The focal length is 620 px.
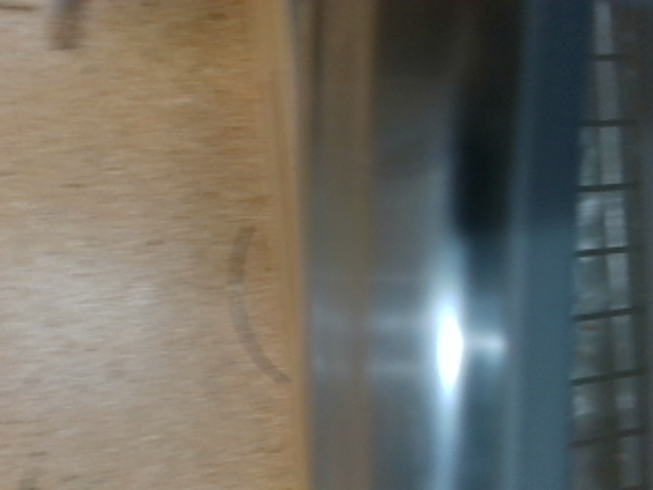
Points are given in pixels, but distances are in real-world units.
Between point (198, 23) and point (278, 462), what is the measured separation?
200 millimetres

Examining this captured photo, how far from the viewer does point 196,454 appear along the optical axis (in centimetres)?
28.3

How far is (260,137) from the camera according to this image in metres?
0.28

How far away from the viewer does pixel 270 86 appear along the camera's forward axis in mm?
257

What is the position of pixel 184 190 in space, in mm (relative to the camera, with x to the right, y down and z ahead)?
(-66, -22, 273)

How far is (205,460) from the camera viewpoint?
284 mm

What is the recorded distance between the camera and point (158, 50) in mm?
265

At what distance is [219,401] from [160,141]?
4.65 inches

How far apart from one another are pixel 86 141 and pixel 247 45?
8.0 centimetres

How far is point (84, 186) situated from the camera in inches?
10.27

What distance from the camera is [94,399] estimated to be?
10.57 inches

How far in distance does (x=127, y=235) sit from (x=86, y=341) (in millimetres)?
48

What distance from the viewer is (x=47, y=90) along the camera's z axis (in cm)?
25.4

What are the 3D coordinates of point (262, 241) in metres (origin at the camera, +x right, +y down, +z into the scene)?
(-0.034, 0.000, 0.284)

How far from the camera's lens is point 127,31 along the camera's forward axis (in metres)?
0.26

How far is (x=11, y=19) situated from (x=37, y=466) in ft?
0.60

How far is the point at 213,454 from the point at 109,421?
0.158 ft

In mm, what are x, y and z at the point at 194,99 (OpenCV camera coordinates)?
(-61, -62, 271)
